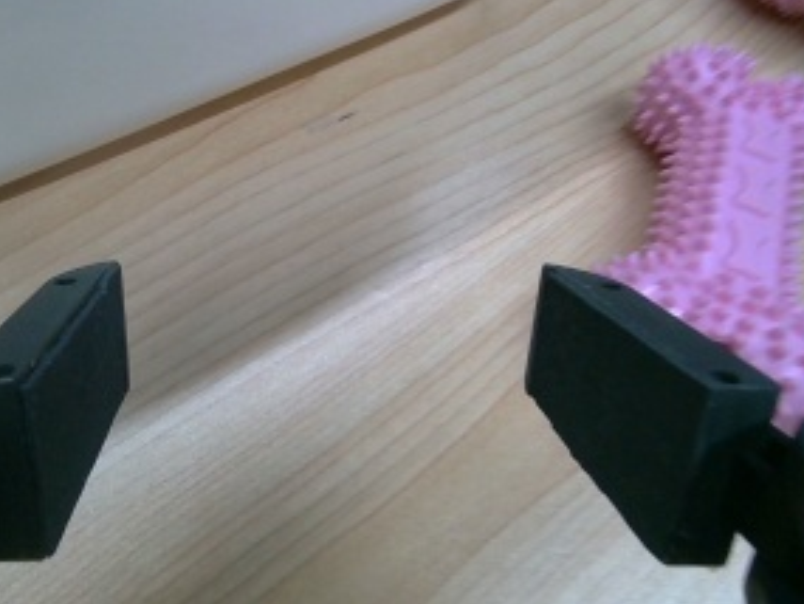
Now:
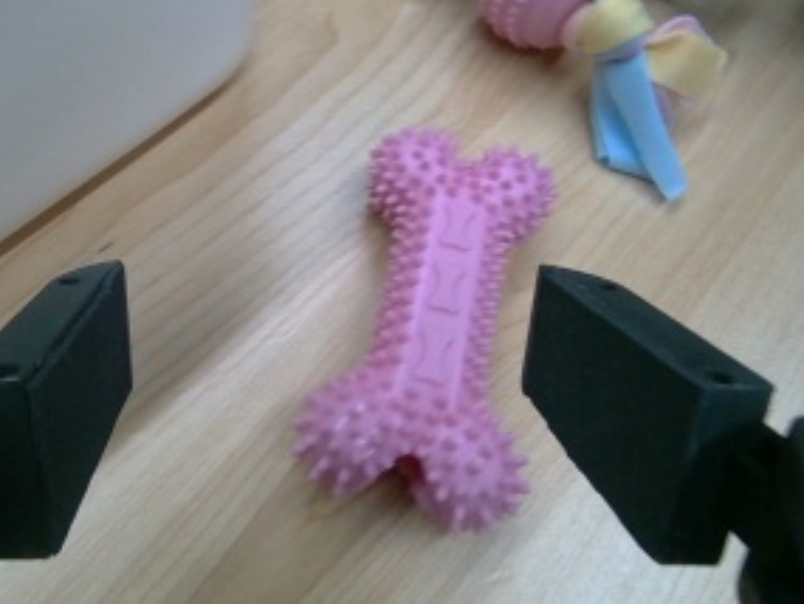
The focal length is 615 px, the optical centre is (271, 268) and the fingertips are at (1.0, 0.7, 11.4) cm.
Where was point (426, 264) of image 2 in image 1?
[729, 164]
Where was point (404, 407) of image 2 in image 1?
[719, 291]
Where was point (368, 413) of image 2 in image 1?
[679, 287]
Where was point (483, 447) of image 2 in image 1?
out of view
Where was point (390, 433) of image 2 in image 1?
[704, 312]
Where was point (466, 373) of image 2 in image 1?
[783, 274]
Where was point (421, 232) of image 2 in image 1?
[719, 136]
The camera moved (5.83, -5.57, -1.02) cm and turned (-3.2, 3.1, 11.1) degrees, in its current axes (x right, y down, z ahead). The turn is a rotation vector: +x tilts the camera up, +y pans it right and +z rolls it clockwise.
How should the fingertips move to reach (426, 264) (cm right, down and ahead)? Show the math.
Match in image 1: (729, 164)
Lens distortion: small
With the camera's turn undone = (729, 164) rotated by (3.2, -3.1, -11.1) degrees = (655, 51)
Shift in x = 655 - 426 = 229 px
Pixels from centre = 655 - 271 = 384 px
Depth = (focal length * move right - pixels from centre * move ahead) / shift = (615 * 5.83 - 384 * (-1.02)) / 229 = (3585.45 - (-391.68)) / 229 = 3977.13 / 229 = 17.4 cm
Right of the camera = (x - centre x) * depth / focal length = (426 - 271) * 17.4 / 615 = 4.4 cm
Down from the camera = (y - centre y) * depth / focal length = (264 - 268) * 17.4 / 615 = -0.1 cm
From the fingertips = (right, down, depth) - fingertips = (4.4, -0.1, 17.4) - (1.0, 0.7, 11.4) = (3.4, -0.8, 6.0) cm
Between the fingers? no
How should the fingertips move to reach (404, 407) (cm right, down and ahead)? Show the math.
Match in image 1: (719, 291)
Lens distortion: small
With the camera's turn undone = (719, 291) rotated by (3.2, -3.1, -11.1) degrees = (664, 176)
Shift in x = 664 - 404 = 260 px
Pixels from centre = 664 - 271 = 393 px
Depth = (focal length * move right - pixels from centre * move ahead) / shift = (615 * 5.83 - 393 * (-1.02)) / 260 = (3585.45 - (-400.86)) / 260 = 3986.31 / 260 = 15.3 cm
Right of the camera = (x - centre x) * depth / focal length = (404 - 271) * 15.3 / 615 = 3.3 cm
Down from the camera = (y - centre y) * depth / focal length = (407 - 268) * 15.3 / 615 = 3.5 cm
From the fingertips = (right, down, depth) - fingertips = (3.3, 3.5, 15.3) - (1.0, 0.7, 11.4) = (2.3, 2.8, 3.9) cm
Between the fingers? no
